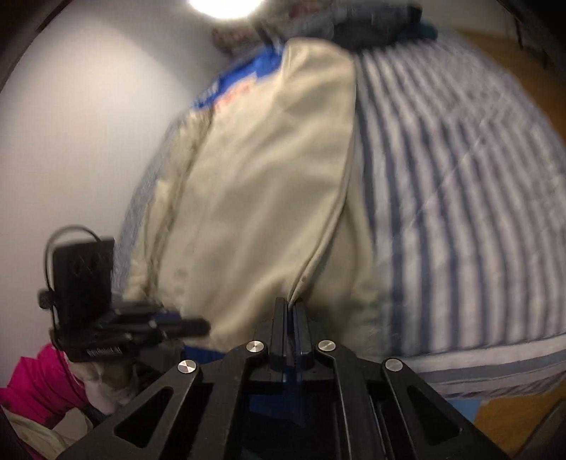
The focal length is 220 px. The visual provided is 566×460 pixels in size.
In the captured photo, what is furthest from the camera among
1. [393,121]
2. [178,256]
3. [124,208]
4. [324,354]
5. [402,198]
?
[124,208]

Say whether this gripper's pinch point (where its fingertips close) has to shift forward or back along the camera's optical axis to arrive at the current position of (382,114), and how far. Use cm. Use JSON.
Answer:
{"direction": "forward", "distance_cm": 3.4}

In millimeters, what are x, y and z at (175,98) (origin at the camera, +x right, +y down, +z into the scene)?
(-440, -621, 698)

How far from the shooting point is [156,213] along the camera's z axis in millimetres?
342

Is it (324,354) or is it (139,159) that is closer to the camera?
(324,354)

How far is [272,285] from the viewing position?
135 millimetres

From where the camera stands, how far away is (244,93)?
346mm

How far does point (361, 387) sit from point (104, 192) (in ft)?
2.585

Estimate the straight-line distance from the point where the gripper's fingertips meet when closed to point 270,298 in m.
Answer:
0.009

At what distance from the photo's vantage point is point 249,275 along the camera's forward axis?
0.500 ft

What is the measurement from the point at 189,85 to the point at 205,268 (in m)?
0.990

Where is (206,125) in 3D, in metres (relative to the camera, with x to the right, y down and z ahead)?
(-0.144, -0.235, 0.366)

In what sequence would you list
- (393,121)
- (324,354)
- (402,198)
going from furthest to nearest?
(393,121) > (402,198) > (324,354)

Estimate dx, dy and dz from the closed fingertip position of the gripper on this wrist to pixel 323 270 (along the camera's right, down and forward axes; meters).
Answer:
(0.025, -0.021, -0.002)

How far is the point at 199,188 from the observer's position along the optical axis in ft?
0.927

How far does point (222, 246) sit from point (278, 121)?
0.435ft

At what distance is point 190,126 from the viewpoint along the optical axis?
1.289ft

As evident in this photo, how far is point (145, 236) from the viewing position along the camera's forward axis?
34.3 cm

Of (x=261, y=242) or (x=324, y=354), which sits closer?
(x=324, y=354)

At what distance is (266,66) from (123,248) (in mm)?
574

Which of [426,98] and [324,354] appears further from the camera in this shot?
[426,98]

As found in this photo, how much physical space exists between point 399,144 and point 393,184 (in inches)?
1.88

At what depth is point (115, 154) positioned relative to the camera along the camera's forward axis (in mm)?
541

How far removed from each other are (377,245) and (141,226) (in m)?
0.420

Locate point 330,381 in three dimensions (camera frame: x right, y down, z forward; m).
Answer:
(0.017, 0.045, 0.060)

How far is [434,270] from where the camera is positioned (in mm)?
95

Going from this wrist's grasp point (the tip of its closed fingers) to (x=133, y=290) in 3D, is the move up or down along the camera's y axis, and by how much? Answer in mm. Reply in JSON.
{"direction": "down", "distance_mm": 38}
